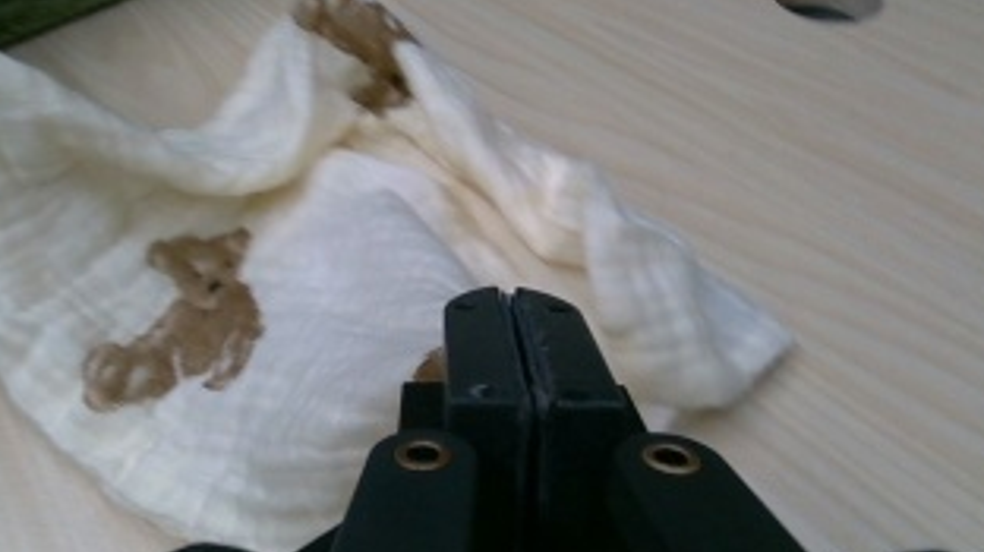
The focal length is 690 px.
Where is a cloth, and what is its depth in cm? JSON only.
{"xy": [398, 206], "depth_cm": 22.9}
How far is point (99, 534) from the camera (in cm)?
18.2
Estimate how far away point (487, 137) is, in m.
0.229
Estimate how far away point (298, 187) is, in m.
0.245
